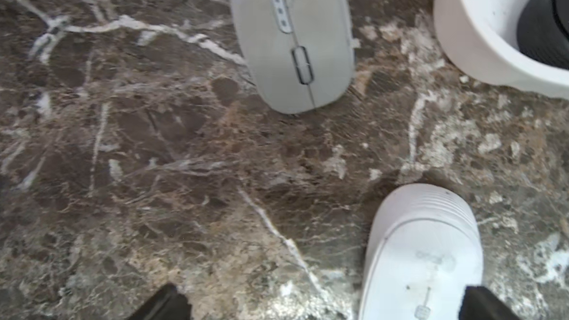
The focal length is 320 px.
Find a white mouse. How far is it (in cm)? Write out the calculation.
Pixel: (290, 9)
Edges: (236, 32), (347, 5)
Apparent size = √((347 - 236)² + (32 - 5)²) = 114 px
True size ≈ 6.0 cm
Distance = focal length · true size / apparent size = 320 · 6.0 / 114 = 16.8 cm
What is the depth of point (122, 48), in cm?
20.3
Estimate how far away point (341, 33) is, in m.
0.171
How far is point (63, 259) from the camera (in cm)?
19.2
